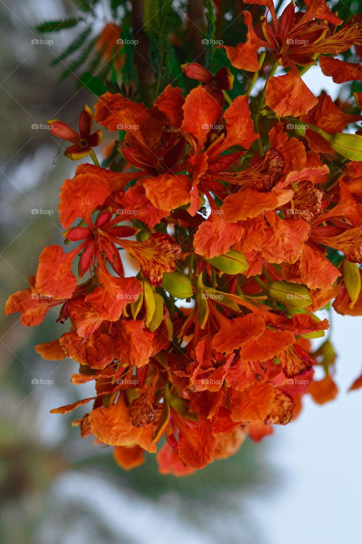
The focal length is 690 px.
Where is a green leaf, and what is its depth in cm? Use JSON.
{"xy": [58, 24], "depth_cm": 52.3}
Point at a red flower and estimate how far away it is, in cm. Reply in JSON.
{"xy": [76, 138], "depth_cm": 42.7}
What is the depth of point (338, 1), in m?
0.499
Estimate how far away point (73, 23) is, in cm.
52.4
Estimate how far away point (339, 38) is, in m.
0.431
